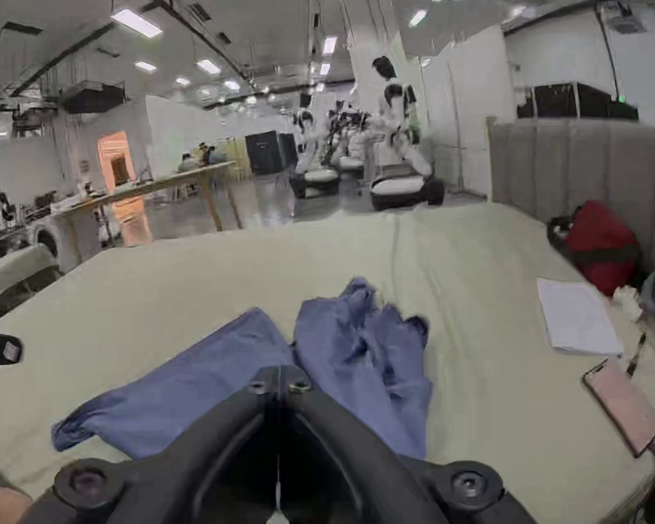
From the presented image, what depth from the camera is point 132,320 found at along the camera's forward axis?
53.3cm

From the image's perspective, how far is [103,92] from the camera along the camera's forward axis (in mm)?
4177

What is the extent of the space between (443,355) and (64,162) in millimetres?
8877

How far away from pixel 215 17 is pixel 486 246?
28.190 feet

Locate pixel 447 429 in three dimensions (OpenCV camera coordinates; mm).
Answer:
(143, 188, 264)

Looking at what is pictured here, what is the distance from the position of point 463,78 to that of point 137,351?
3.52 meters

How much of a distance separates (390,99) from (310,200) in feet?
6.60

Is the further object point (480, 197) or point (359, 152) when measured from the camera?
point (359, 152)

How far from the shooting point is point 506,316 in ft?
1.39

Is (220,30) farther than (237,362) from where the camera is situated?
Yes

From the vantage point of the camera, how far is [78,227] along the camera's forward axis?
77.95 inches

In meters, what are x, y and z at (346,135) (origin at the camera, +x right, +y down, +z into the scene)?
(0.408, -2.274, 4.700)

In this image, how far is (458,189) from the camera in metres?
3.24

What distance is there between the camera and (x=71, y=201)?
1876 mm

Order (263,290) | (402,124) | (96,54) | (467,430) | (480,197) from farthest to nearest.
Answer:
(96,54) > (480,197) > (402,124) > (263,290) > (467,430)

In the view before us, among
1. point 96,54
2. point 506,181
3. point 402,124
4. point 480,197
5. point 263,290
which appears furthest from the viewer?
point 96,54

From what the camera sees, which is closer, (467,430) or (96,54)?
(467,430)

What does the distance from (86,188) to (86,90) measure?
10.997 ft

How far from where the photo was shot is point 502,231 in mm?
757

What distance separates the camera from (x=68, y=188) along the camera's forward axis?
5077mm

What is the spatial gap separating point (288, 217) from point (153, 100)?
5.90 meters

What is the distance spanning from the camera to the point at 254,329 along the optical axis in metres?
0.45

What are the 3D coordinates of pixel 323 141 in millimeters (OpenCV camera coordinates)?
(-19, -1693, 3676)
